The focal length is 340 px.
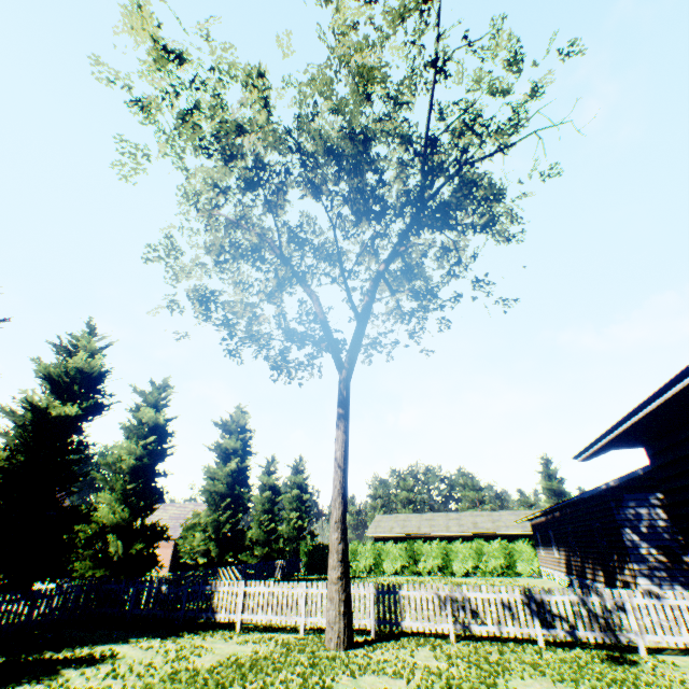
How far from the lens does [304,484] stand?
40969mm

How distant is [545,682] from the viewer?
7395mm

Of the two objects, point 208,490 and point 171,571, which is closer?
point 208,490

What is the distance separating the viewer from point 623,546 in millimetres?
13461

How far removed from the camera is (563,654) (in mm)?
9328

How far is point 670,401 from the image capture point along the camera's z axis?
16.0 ft

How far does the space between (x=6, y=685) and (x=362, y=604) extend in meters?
9.00

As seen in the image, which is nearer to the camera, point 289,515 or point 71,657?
point 71,657

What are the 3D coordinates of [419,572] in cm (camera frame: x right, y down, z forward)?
(767, 2334, 3531)

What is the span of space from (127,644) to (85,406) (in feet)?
31.2

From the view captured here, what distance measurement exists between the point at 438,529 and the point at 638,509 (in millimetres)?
26258

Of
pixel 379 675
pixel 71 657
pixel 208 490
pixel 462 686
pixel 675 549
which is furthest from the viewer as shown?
pixel 208 490

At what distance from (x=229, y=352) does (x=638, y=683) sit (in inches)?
631

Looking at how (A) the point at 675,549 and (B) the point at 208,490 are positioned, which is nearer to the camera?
(A) the point at 675,549

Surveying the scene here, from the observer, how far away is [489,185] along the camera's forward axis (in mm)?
17047

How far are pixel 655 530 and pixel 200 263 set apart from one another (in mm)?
23757

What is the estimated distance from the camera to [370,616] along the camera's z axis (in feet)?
37.0

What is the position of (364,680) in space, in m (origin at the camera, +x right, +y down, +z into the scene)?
(0.43, 7.22, 7.39)

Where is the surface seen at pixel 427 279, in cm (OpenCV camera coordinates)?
(518, -404, 2138)

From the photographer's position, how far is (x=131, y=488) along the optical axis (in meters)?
20.0

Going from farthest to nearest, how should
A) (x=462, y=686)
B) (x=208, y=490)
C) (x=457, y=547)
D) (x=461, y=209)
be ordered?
(x=457, y=547), (x=208, y=490), (x=461, y=209), (x=462, y=686)

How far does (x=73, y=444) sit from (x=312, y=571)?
1145 inches

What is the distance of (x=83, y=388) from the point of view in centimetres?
1655
